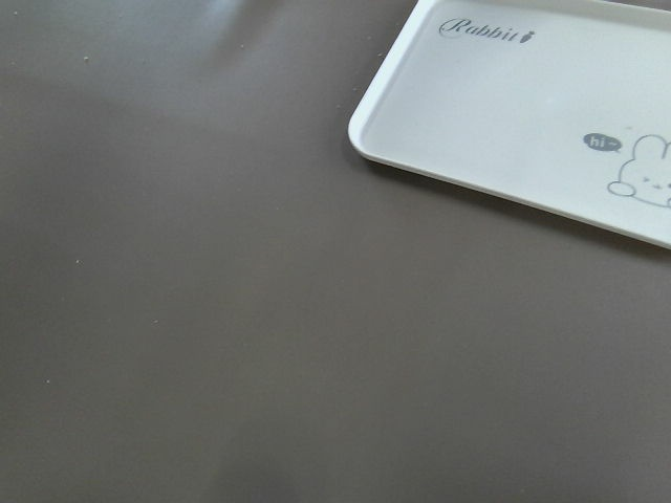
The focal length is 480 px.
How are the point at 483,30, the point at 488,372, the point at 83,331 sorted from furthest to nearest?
the point at 483,30 > the point at 83,331 > the point at 488,372

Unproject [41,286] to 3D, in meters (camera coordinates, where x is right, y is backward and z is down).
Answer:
(-0.280, -0.459, 0.035)

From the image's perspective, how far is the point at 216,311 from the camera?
41.0 centimetres

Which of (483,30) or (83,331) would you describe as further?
(483,30)

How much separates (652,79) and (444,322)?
270mm

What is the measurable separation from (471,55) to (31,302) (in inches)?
18.55

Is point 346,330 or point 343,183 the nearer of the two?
point 346,330

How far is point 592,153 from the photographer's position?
15.13 inches

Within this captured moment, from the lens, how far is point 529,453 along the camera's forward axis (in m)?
0.320

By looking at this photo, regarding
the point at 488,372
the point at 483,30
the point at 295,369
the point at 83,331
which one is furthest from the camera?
the point at 483,30

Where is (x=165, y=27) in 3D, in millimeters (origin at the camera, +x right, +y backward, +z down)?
(-204, -577, -265)

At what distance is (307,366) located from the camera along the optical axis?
37.5 cm

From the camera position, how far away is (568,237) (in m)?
0.369

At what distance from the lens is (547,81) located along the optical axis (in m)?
0.422

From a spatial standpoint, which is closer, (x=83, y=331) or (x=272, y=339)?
(x=272, y=339)

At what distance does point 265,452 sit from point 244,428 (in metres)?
0.025

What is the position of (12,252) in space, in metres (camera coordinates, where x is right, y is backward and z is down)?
(-0.325, -0.484, 0.002)

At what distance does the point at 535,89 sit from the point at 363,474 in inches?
13.55

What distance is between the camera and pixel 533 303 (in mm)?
358

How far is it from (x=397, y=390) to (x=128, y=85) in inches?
17.62

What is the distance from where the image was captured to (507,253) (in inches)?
14.80

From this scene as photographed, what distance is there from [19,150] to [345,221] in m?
0.394

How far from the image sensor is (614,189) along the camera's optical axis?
368mm
